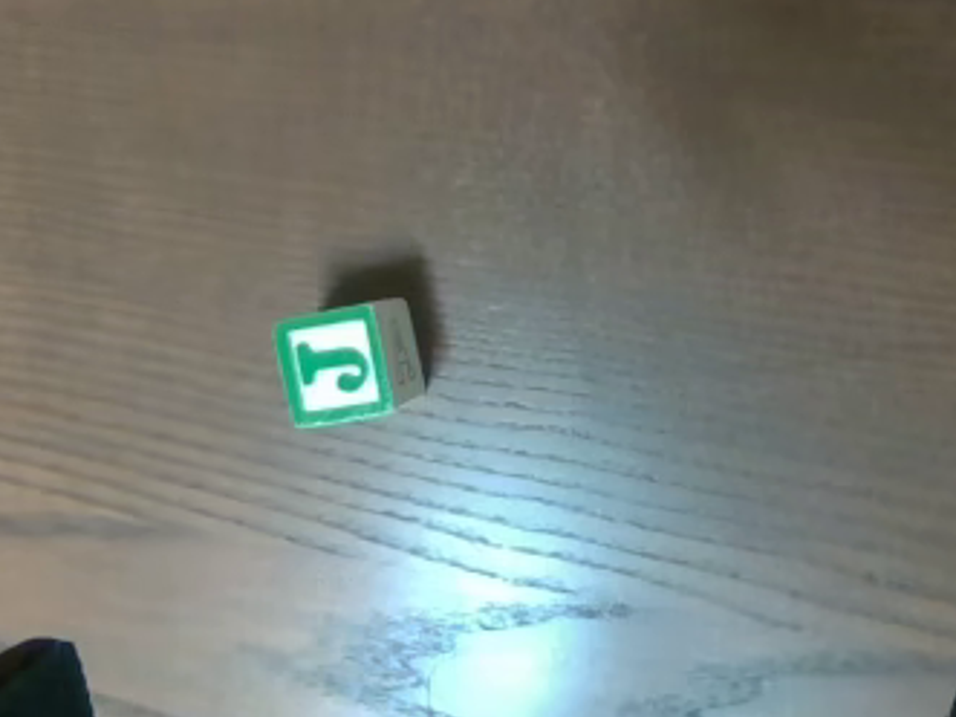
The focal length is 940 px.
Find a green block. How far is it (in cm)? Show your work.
Position in the image: (345, 345)
Opposite edges: (285, 377), (416, 351)
Size in the image = √((416 - 285)² + (377 - 351)²) = 134 px
Physical size ≈ 3.7 cm
Depth = focal length × physical size / size in the image = 940 × 3.7 / 134 = 26.0 cm
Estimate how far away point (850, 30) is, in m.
0.245
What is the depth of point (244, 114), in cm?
28.0
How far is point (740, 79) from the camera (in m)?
0.252
